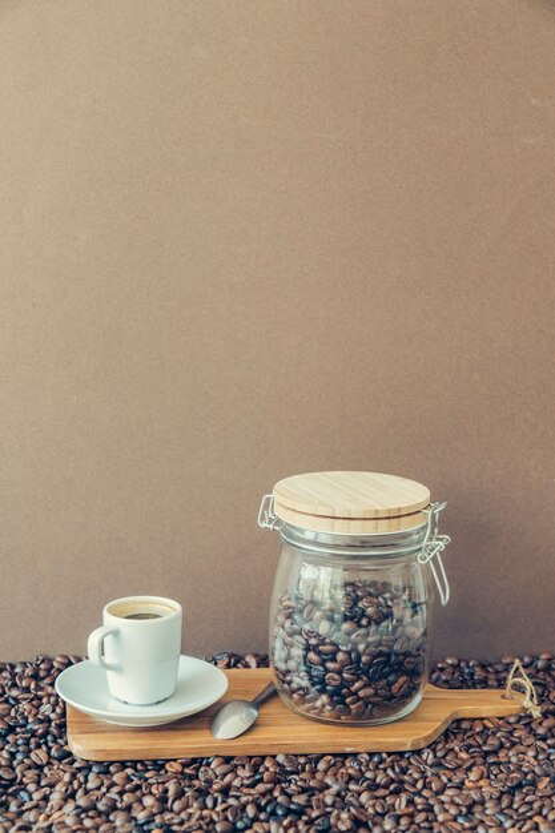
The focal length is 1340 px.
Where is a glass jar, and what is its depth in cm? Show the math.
Position in the image: (354, 595)
Edge pixels: (352, 723), (354, 473)
Apparent size = sqrt((354 - 352)^2 + (723 - 473)^2) = 250 px
Physical size ≈ 17.2 cm
Distance from the camera = focal length * physical size / apparent size = 1340 * 17.2 / 250 = 92.2 cm
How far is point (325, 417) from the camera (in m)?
1.031
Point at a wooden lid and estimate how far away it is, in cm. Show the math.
Position in the image: (350, 502)
Edge pixels: (274, 499), (427, 504)
Apparent size = sqrt((427 - 274)^2 + (504 - 499)^2) = 153 px
Physical size ≈ 10.4 cm
Distance from the camera = focal length * physical size / apparent size = 1340 * 10.4 / 153 = 91.1 cm
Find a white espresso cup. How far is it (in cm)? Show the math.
Position in the image: (139, 648)
Edge pixels: (137, 704), (140, 596)
Apparent size = sqrt((140 - 137)^2 + (704 - 596)^2) = 108 px
Physical size ≈ 7.4 cm
Distance from the camera = focal length * physical size / apparent size = 1340 * 7.4 / 108 = 91.8 cm
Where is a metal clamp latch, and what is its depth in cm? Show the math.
Position in the image: (435, 551)
Edge pixels: (431, 503), (443, 606)
Apparent size = sqrt((443 - 431)^2 + (606 - 503)^2) = 104 px
Physical size ≈ 7.4 cm
Distance from the camera = focal length * physical size / apparent size = 1340 * 7.4 / 104 = 95.3 cm
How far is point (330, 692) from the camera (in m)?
0.918
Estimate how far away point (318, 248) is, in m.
1.016
